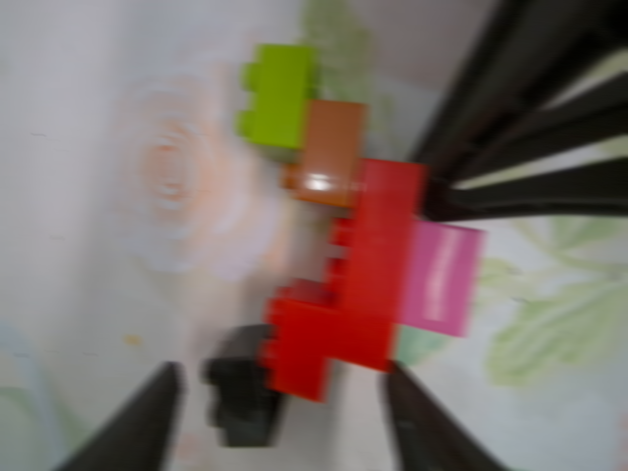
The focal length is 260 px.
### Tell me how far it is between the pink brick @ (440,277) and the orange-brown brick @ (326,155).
0.054 meters.

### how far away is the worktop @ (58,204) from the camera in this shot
0.135 meters.

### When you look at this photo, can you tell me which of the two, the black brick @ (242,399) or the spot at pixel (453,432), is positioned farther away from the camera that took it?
The black brick @ (242,399).

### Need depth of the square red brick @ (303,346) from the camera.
0.097 meters.

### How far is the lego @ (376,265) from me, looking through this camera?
0.092 meters.

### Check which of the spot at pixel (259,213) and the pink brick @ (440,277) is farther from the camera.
The spot at pixel (259,213).

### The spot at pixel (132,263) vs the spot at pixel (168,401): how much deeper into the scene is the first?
0.059 meters.

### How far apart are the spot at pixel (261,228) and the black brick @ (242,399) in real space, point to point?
0.067 meters.

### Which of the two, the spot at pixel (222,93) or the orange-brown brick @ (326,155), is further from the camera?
The spot at pixel (222,93).

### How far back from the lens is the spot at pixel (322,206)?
0.123 meters.

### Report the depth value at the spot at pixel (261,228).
0.126 meters.

